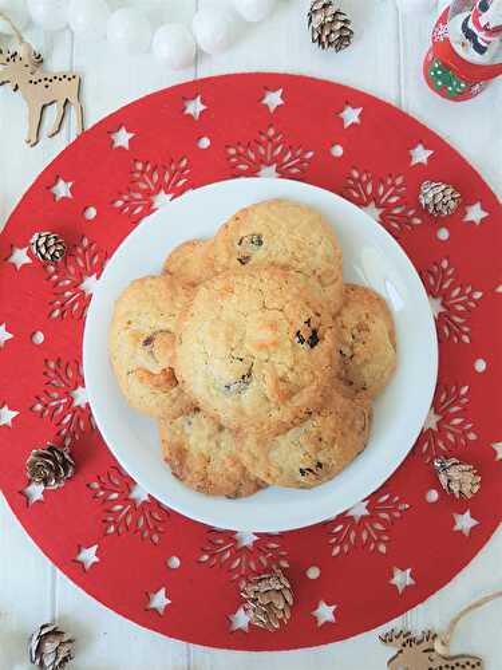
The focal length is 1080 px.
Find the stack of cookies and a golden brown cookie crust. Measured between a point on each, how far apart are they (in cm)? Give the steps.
Stack of cookies: at (256, 353), depth ≈ 57.4 cm
Golden brown cookie crust: at (256, 349), depth ≈ 57.4 cm
Difference in the image plane ≈ 0.2 cm
Depth difference = 57.4 - 57.4 = 0.0 cm
Distance = √(difference in the image plane² + depth difference²) = √(0.2² + 0.0²) = 0.2 cm
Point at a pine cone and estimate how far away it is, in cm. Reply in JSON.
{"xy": [268, 600], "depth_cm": 64.1}
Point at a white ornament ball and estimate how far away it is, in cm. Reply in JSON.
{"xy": [213, 30], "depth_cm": 68.3}
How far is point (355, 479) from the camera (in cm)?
63.3
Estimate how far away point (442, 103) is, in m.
0.69
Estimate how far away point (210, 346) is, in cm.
57.9
